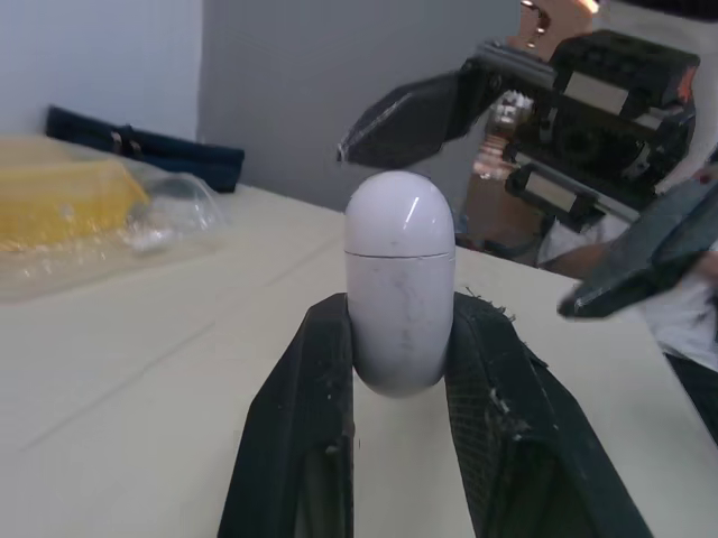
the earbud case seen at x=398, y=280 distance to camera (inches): 3.0
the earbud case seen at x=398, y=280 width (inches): 0.8
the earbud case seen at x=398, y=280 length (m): 0.042
